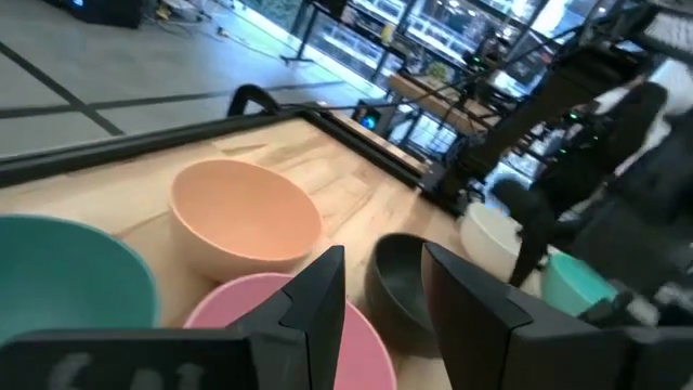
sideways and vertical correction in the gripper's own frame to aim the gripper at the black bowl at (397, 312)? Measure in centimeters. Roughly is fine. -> Move 3 cm to the right and 16 cm down.
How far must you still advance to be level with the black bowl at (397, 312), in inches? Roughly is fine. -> That'd be 7 in.
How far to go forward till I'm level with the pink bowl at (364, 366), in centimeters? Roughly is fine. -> Approx. 11 cm.
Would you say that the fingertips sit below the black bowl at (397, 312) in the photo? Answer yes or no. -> No.
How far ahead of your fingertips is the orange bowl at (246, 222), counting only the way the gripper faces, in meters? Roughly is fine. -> The orange bowl at (246, 222): 0.27 m.
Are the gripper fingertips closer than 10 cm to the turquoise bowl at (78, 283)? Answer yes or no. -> No.
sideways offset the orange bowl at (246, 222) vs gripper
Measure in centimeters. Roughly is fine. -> Looks like 13 cm to the left.
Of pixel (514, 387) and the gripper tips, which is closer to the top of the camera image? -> The gripper tips are nearer the top of the camera image than pixel (514, 387).
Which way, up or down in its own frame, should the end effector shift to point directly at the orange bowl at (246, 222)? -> It's down in the gripper's frame.
